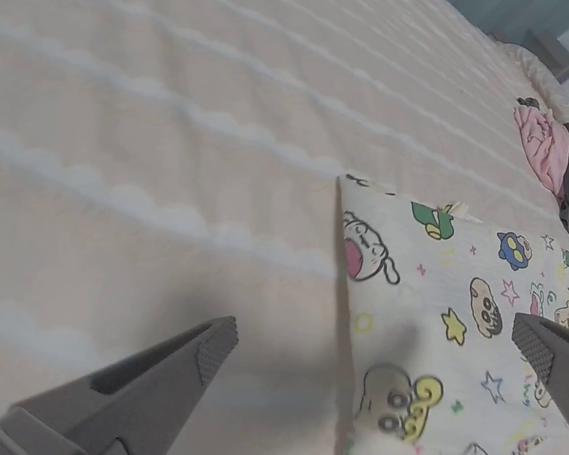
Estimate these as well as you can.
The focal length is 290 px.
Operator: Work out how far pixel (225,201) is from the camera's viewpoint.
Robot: ~181 mm
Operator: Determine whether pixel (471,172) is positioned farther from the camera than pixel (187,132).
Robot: yes
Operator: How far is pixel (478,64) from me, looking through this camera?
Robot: ~568 mm
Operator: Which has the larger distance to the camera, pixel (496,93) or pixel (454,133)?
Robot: pixel (496,93)
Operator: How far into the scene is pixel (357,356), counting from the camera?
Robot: ~145 mm
